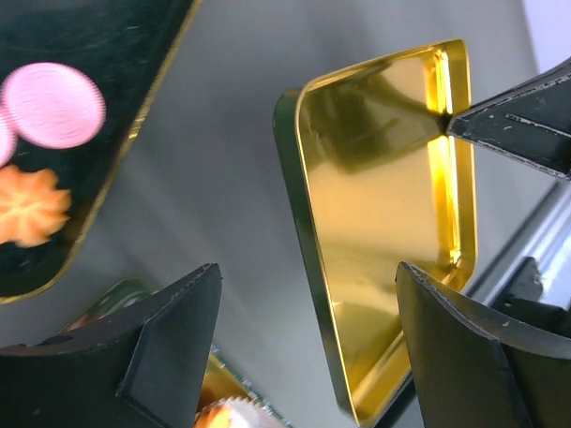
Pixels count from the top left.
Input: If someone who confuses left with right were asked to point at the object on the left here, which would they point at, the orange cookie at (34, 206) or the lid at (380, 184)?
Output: The lid
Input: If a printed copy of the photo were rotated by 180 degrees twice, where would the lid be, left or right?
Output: Right
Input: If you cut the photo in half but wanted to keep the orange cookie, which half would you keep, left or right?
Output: Left
